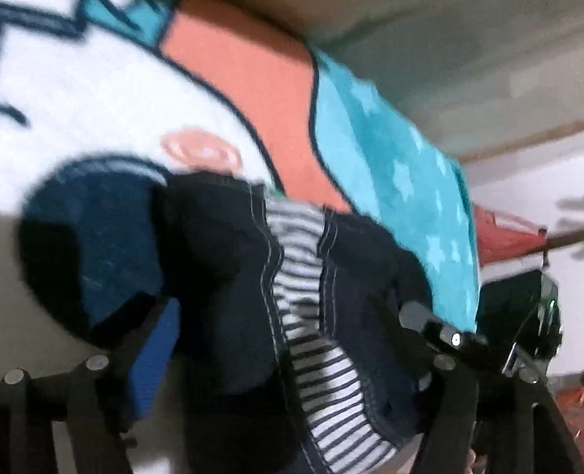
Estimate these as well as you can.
- Tell me if the spot at pixel (258, 244) is beyond 6.3 cm from the camera.
- Yes.
- Need the farther of the spot at pixel (380, 126) and the fleece blanket at (70, 103) from the camera. Tell me briefly.
- The spot at pixel (380, 126), it's more distant.
- Compute the depth of the spot at pixel (384, 317) in camera coordinates. Tell me briefly.
- The depth is 10 cm.
- is the camera less than 73 cm away from the spot at pixel (420, 51)
- Yes.
- depth from camera for the spot at pixel (281, 429)
Tell me briefly.
- About 12 cm from the camera.
- Work out how far the spot at pixel (404, 362) is from the spot at pixel (281, 429). Tell me briefly.
- 7 cm or so.
